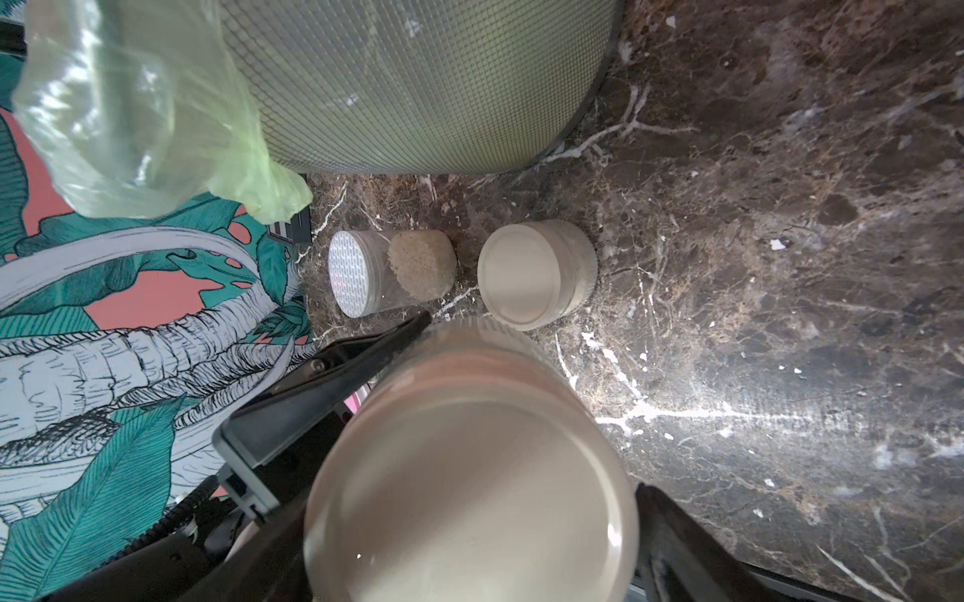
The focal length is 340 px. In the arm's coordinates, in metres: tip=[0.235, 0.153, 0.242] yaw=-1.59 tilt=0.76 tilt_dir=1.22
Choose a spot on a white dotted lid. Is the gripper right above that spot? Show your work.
White dotted lid: pixel (350, 274)
Spot straight below the gripper: (679, 325)
Offset right in the image ≈ -0.268 m
Offset up in the image ≈ 0.023 m
Image right, in the arm's axes = (cos(yaw), sin(yaw)) = (cos(-1.59), sin(-1.59)) = (-0.019, -1.000)
Image up, in the arm's axes = (-sin(yaw), cos(yaw)) = (1.000, -0.019)
Move = offset right × image right + offset up × image up = -0.268 × (-0.019, -1.000) + 0.023 × (1.000, -0.019) = (0.028, 0.268) m
Target = tip + move = (0.235, 0.153) + (0.028, 0.268) = (0.263, 0.421) m
Distance to move = √(0.028² + 0.268²) = 0.269 m
Lined up (within 0.02 m)? 0.269 ≥ 0.02, so no
